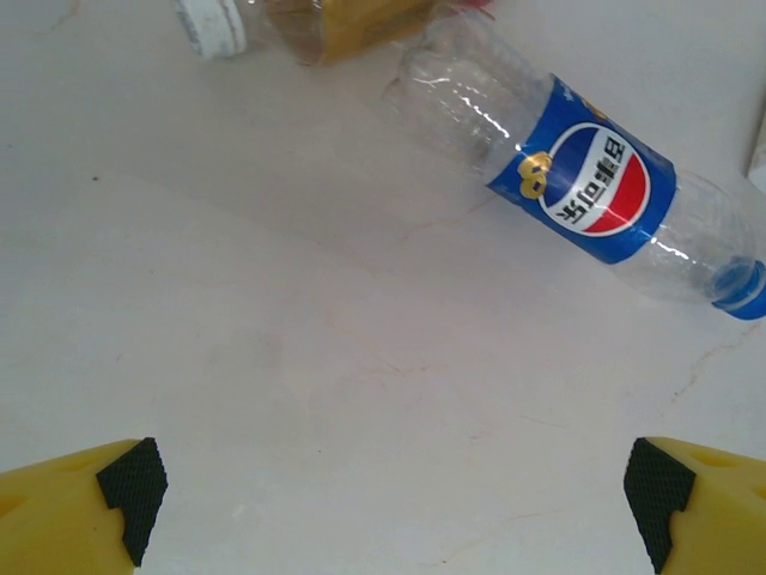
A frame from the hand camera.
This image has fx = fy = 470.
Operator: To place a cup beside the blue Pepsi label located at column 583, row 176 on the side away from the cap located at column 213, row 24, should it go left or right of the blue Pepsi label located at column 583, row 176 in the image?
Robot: Right
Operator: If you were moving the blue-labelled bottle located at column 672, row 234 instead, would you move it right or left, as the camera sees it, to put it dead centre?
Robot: Left
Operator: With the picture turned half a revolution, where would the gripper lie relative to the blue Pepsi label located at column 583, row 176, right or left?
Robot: Right
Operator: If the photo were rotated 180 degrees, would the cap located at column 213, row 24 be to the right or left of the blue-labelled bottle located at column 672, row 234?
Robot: Right
